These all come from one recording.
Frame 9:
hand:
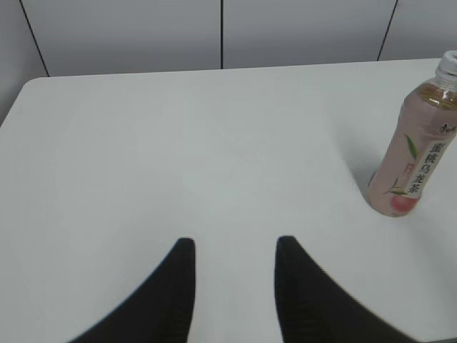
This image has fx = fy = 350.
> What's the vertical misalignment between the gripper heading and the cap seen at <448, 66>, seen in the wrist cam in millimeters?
Up: 37 mm.
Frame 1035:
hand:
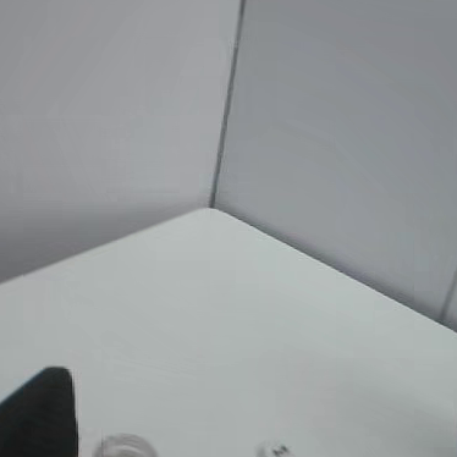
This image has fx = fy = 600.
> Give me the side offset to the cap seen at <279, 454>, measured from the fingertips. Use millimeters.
Right: 14 mm.
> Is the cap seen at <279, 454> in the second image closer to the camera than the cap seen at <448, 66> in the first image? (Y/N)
N.
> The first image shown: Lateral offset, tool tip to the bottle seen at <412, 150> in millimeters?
Right: 202 mm.
